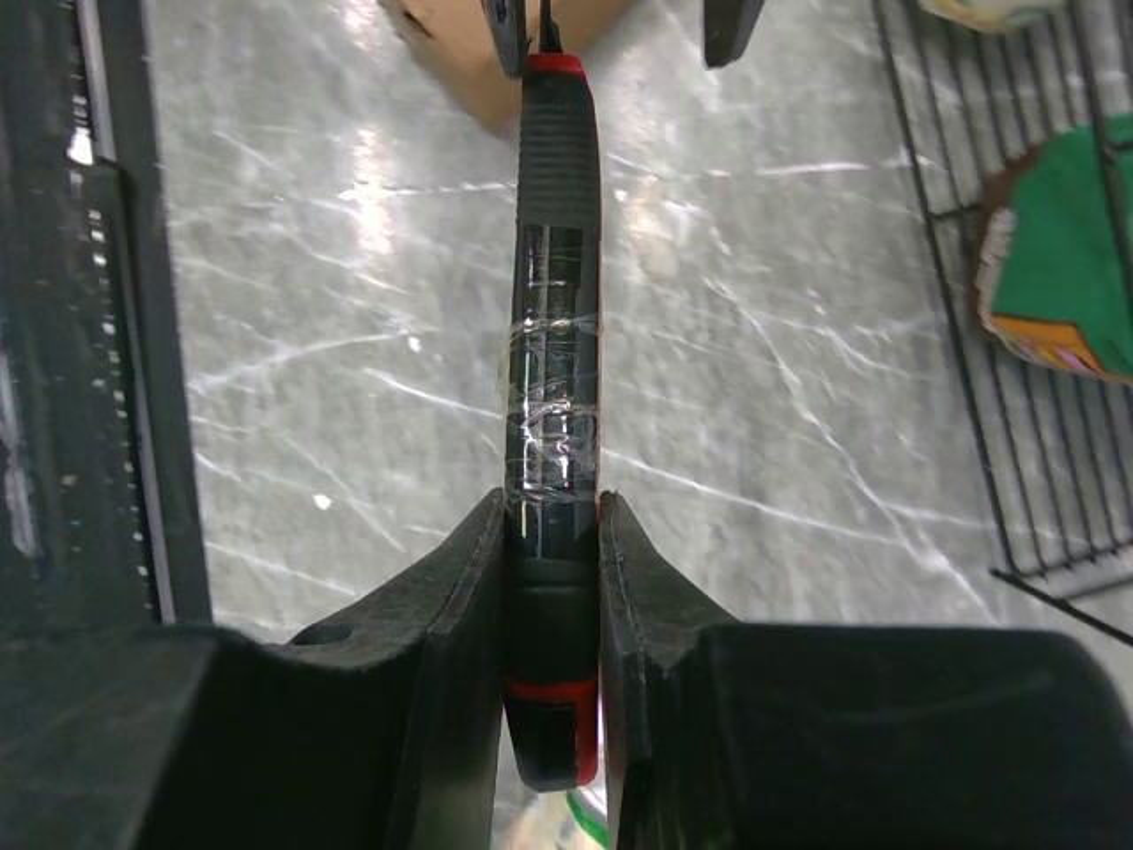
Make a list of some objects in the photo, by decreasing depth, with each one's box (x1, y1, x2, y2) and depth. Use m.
1. black wire rack: [875, 0, 1133, 645], 0.401 m
2. green packaged item: [975, 128, 1133, 381], 0.311 m

